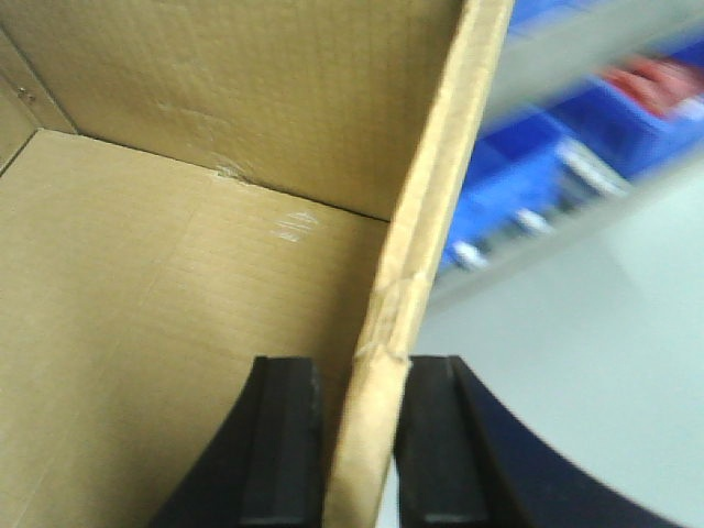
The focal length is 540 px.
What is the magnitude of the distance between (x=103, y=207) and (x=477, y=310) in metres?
0.900

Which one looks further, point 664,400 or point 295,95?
point 664,400

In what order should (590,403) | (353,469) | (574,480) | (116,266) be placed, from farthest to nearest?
(590,403), (116,266), (353,469), (574,480)

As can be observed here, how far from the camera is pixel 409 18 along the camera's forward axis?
0.669ft

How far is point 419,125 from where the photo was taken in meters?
0.253

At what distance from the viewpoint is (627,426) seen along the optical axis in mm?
1025

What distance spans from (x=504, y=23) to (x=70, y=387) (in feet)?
0.917

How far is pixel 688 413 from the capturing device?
1026 mm

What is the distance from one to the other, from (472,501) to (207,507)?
0.036m

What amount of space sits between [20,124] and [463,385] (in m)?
0.391

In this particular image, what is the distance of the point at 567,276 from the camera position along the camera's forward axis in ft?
3.741

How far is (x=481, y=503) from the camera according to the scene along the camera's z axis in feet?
0.251

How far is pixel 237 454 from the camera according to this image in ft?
0.269

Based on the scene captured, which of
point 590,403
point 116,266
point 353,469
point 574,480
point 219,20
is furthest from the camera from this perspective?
point 590,403

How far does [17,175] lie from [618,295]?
3.578ft

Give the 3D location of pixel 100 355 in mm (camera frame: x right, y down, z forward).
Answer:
(-139, 62, 305)

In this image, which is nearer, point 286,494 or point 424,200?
point 286,494

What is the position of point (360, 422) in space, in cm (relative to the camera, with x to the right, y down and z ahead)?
(0.2, 3.2, 9.8)

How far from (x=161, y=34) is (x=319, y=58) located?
0.272 feet

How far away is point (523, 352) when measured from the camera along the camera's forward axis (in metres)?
1.087

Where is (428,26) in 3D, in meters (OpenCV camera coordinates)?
(0.029, -0.081, 0.204)

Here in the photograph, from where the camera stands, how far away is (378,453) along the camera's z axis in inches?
3.80

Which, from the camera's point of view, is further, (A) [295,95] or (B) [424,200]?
(A) [295,95]
